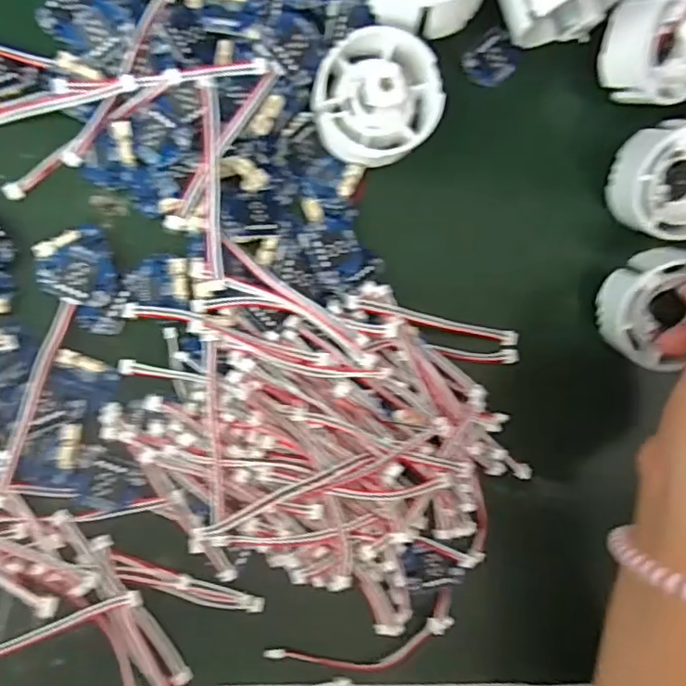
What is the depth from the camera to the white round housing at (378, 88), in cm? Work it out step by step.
Edges: (375, 25), (375, 168)
Actual size across the line of sight ≈ 6.3 cm
Size in the image = 168 - 25 = 143 px
Focal length ≈ 580 px
Depth = focal length · actual size / size in the image = 580 · 6.3 / 143 = 25.6 cm
